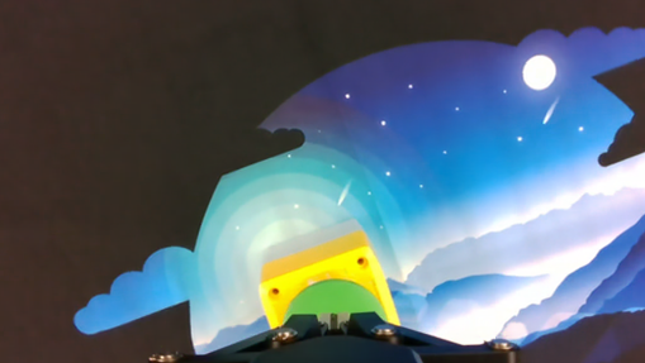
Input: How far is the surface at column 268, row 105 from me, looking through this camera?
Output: 37 cm
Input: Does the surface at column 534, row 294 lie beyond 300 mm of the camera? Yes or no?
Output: yes
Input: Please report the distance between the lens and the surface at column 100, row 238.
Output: 39 cm
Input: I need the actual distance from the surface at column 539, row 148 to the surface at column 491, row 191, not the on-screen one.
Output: 4 cm
